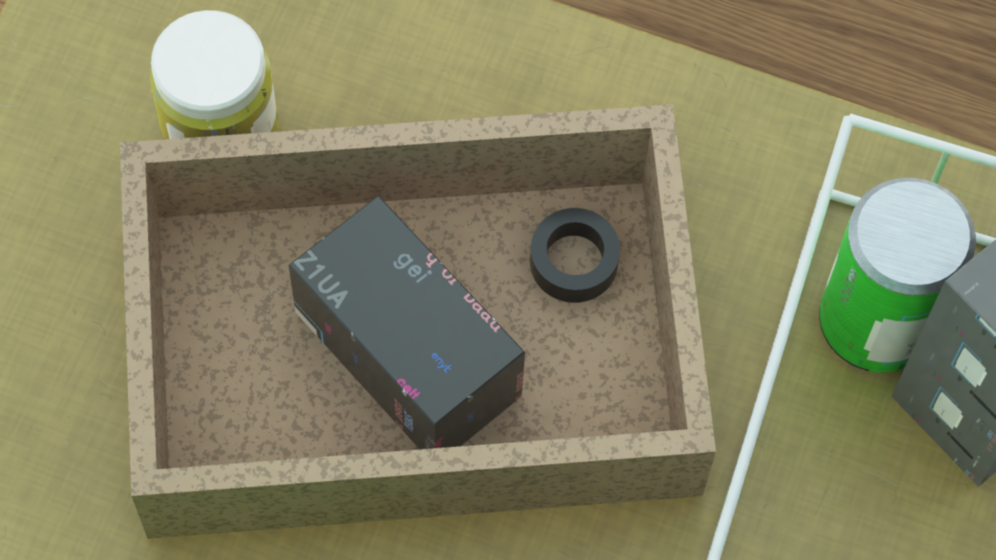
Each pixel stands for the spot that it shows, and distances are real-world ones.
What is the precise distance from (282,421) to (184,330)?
0.253 feet

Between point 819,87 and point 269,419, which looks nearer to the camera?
point 269,419

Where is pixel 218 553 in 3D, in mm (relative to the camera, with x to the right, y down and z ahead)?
(-150, 146, 1375)

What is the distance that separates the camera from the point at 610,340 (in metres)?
1.423

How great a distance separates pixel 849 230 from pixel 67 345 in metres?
0.434

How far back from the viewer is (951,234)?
51.99 inches

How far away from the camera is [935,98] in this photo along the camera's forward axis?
2.230 metres

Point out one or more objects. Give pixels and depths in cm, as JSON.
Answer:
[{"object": "can", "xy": [893, 271], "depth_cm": 131.2}, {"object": "box", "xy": [407, 328], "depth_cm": 134.9}]

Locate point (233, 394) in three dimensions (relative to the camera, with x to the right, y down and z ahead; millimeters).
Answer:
(-145, 63, 1407)

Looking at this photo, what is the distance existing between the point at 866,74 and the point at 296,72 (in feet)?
2.861

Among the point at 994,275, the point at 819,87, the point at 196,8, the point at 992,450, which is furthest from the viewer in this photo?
the point at 819,87

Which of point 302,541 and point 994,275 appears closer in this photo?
point 994,275

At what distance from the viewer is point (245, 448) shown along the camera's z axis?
1395 millimetres

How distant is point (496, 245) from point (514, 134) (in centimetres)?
8.0

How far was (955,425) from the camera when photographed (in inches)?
53.84

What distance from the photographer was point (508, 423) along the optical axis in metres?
1.403

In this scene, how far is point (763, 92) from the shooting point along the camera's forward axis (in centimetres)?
148.7

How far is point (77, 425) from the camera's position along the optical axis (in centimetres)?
140.1
